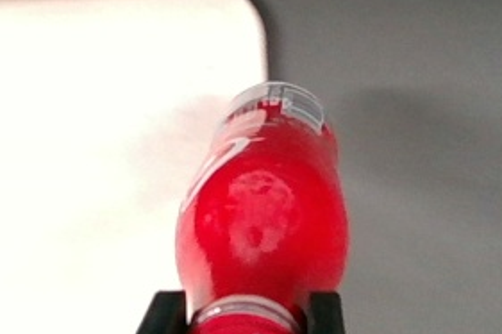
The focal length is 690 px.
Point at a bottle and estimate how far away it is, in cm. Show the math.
Location: (261, 224)
Edge pixels: (181, 275), (340, 280)
Size in pixels = √((340 − 181)² + (280 − 275)²) = 159 px
True size ≈ 4.0 cm
Depth = focal length × true size / size in pixels = 690 × 4.0 / 159 = 17.4 cm
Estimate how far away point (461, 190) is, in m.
0.382
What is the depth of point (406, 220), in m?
0.388
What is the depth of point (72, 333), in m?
0.422
